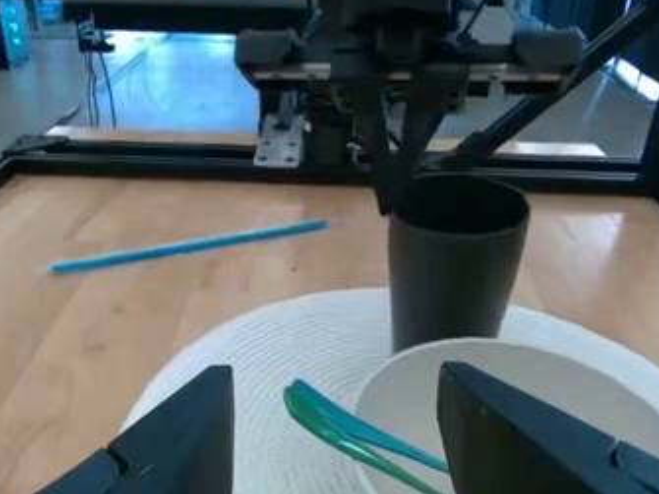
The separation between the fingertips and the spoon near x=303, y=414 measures fifteen centimetres.
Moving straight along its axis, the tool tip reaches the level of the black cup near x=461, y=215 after twenty-eight centimetres.
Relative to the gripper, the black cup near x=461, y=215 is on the right.
